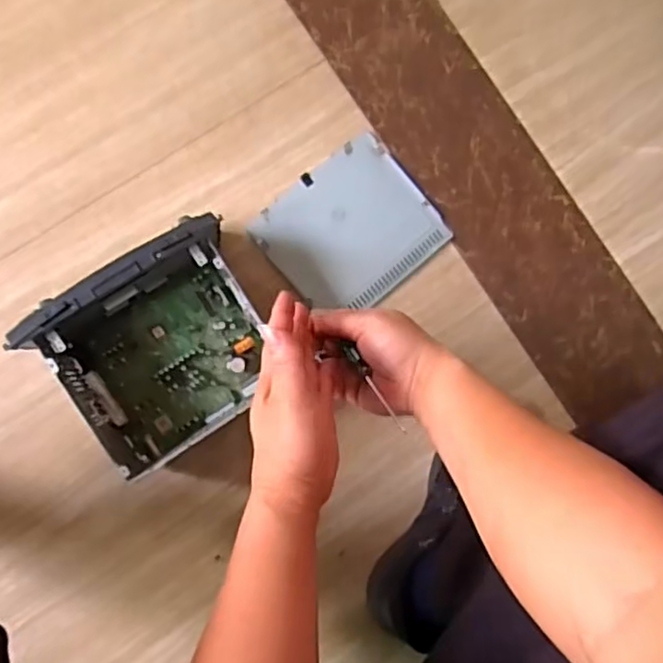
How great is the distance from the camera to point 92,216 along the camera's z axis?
2.268 ft

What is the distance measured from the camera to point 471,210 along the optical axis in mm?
742

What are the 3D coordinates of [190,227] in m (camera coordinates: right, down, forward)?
(-0.127, -0.093, 0.582)

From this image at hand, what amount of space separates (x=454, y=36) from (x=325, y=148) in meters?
0.21

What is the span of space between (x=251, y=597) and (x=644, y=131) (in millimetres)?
700

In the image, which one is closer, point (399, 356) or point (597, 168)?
point (399, 356)

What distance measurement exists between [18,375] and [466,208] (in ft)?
1.70

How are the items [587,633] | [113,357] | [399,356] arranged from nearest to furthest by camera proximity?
[587,633], [399,356], [113,357]

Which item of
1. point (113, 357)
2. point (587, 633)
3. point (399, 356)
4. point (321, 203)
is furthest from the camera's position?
point (321, 203)

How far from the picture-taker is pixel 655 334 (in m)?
0.74

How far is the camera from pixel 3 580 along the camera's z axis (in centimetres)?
66.1

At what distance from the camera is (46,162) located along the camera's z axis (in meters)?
0.69

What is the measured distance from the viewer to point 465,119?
0.75m

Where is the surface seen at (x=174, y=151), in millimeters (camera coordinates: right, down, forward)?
(-172, -197, 709)

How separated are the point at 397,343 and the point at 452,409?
0.07 metres

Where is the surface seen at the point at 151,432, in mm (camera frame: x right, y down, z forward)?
(-185, 104, 665)

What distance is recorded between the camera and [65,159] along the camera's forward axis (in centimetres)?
69.5

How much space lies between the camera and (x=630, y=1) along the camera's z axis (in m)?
0.79

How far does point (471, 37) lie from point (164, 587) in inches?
27.71

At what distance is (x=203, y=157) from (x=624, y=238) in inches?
19.50

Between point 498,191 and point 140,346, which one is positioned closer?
point 140,346

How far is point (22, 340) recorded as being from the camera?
1.845 feet

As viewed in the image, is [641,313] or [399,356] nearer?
[399,356]
